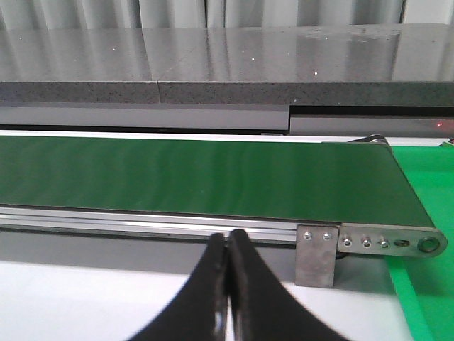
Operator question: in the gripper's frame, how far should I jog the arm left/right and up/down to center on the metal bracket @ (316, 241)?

Right by 7.1 cm; down by 9.2 cm

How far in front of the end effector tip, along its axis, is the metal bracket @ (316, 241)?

15.2 cm

